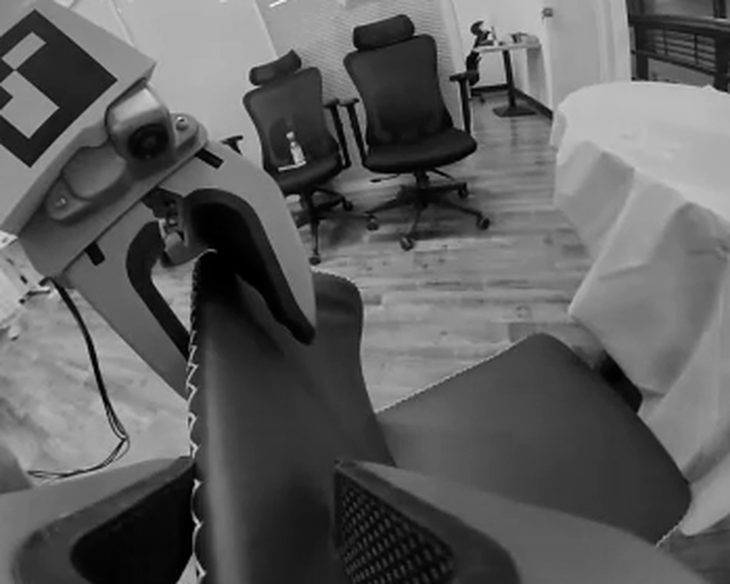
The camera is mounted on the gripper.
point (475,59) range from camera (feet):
12
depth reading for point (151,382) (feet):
4
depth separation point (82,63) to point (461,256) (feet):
5
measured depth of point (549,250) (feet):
5
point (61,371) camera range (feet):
4
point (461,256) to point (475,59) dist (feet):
11
